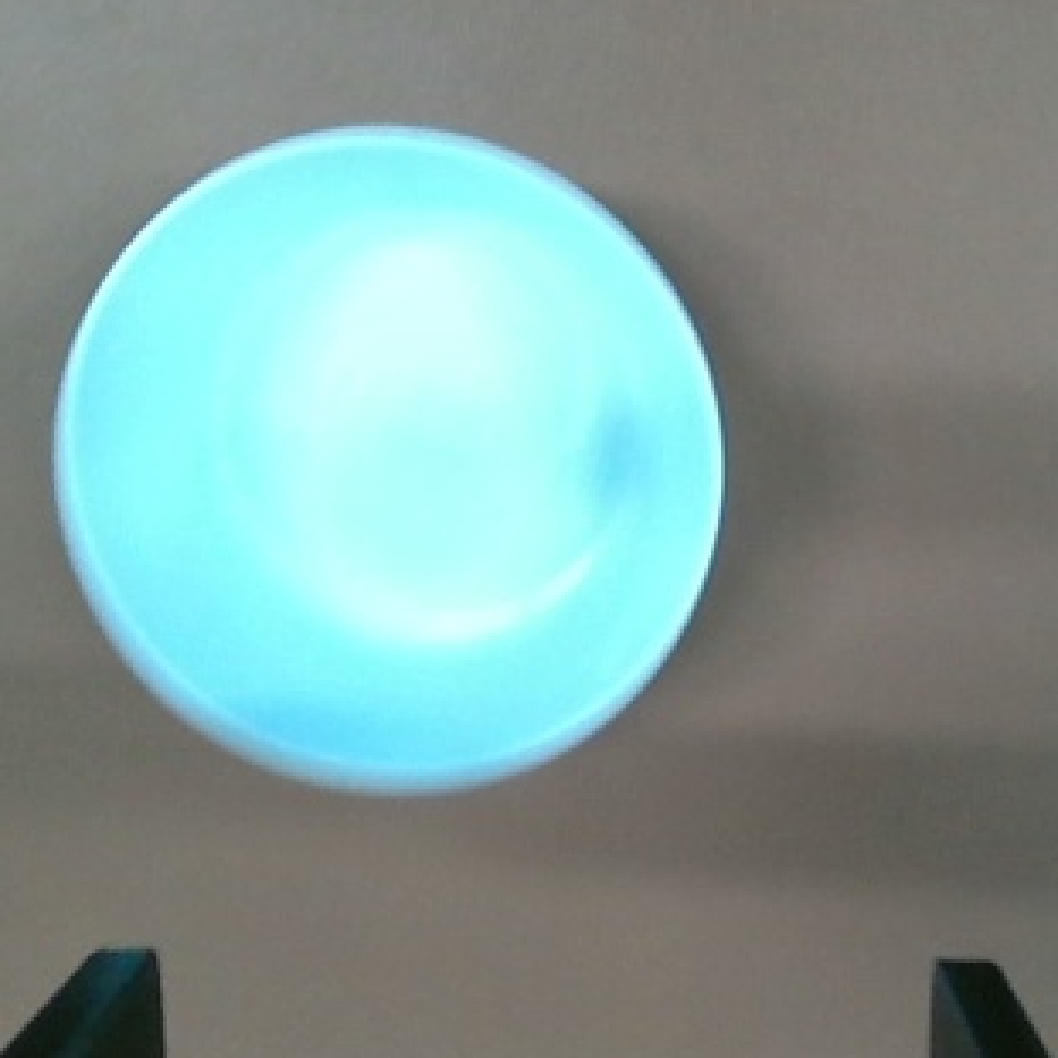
the blue bowl near x=389, y=471 grasp width	0.12 m
